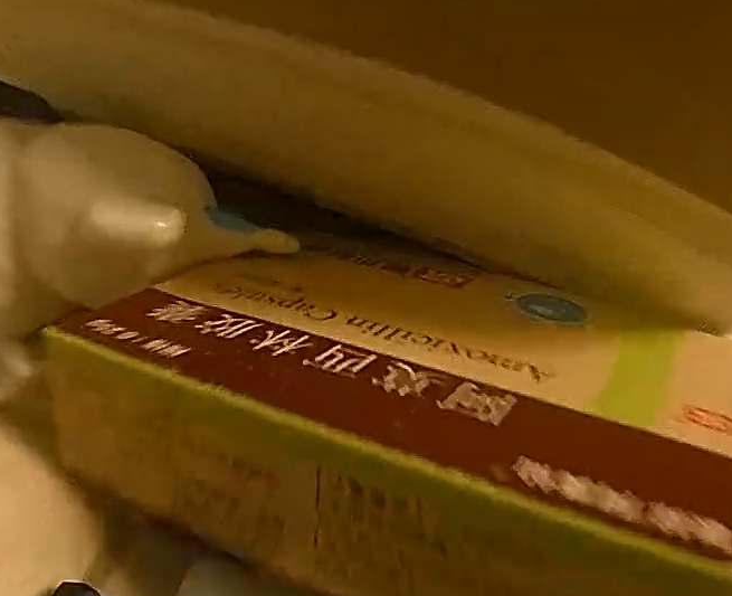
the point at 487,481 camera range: 72 millimeters
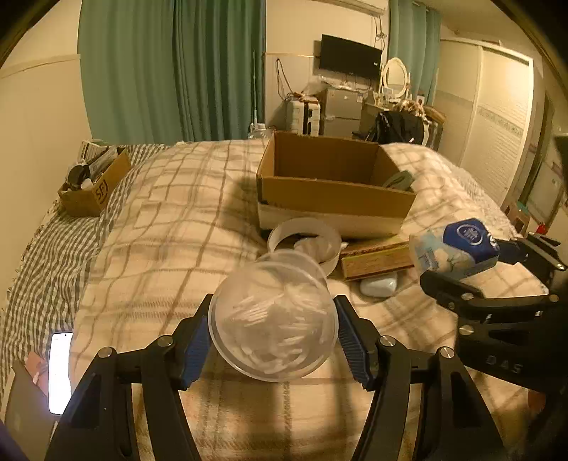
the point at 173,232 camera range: 248 millimeters
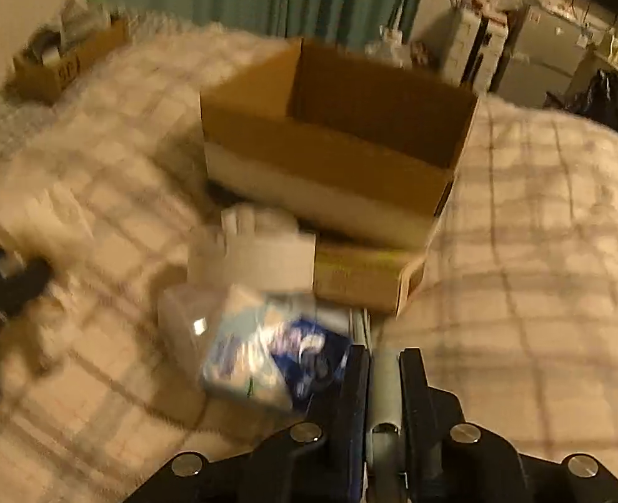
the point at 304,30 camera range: 2253 millimeters
